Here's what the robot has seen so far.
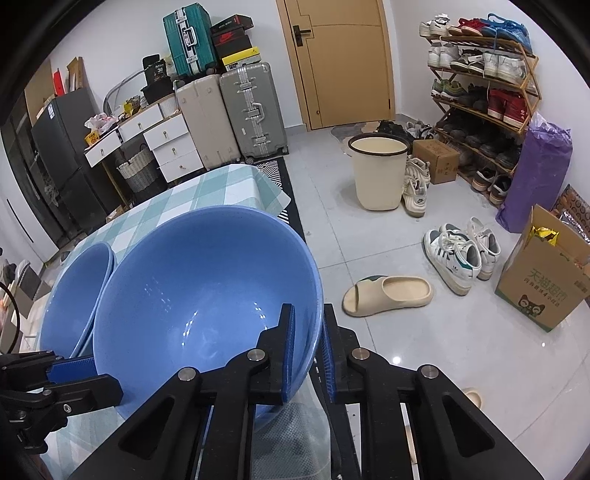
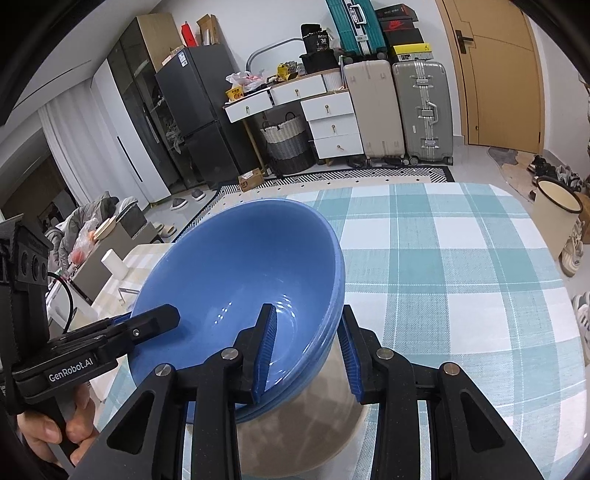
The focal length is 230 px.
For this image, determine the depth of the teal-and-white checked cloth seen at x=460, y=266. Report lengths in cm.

23.7 centimetres from the camera.

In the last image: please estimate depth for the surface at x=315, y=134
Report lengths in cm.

Approximately 146.7 centimetres.

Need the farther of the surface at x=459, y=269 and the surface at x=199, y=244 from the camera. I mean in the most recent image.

The surface at x=459, y=269 is further.

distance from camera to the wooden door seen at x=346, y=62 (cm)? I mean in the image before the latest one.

Close to 145.0 centimetres.

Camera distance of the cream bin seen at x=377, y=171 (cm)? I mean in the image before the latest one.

Depth: 80.0 centimetres.

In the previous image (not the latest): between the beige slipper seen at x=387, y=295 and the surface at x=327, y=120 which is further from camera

It's the surface at x=327, y=120.

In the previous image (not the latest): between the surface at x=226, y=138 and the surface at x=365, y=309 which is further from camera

the surface at x=226, y=138

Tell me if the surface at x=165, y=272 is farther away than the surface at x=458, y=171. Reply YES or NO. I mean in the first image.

NO.

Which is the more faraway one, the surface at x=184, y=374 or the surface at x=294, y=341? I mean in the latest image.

Looks like the surface at x=294, y=341.

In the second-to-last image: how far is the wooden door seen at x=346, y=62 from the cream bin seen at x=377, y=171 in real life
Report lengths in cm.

154.8 centimetres or so.

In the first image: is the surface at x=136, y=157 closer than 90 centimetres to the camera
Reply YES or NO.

NO.

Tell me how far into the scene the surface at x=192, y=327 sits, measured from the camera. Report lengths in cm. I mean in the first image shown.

About 17.4 centimetres from the camera.

